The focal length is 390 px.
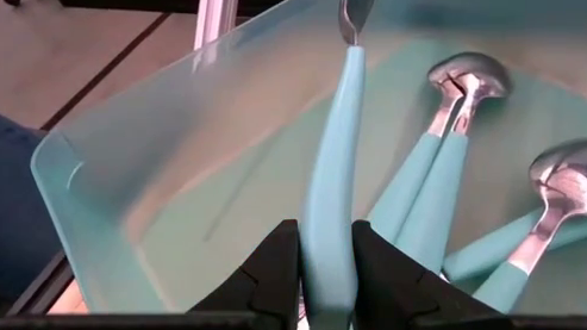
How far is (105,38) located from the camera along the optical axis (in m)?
2.142

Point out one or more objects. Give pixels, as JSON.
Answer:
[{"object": "turquoise spoon", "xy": [333, 145]}]

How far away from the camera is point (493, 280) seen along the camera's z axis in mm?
152

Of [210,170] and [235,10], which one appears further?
[235,10]

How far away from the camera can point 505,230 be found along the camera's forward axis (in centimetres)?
16.7

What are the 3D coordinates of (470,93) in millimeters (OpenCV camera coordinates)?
(98, -40, 217)

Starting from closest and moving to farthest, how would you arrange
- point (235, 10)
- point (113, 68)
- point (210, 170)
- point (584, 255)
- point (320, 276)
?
point (320, 276)
point (584, 255)
point (210, 170)
point (235, 10)
point (113, 68)

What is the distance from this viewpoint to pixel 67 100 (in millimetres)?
1780

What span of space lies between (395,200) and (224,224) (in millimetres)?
89

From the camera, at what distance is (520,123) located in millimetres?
214

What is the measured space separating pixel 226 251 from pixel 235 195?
35mm

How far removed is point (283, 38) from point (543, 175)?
0.161 metres

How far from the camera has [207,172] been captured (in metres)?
0.231

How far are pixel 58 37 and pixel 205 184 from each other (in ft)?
8.419

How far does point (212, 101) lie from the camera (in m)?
0.237

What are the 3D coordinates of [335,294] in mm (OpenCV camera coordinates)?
(9, 28, 83)

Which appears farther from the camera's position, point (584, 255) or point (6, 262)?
point (6, 262)

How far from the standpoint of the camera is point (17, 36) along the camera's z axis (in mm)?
2384
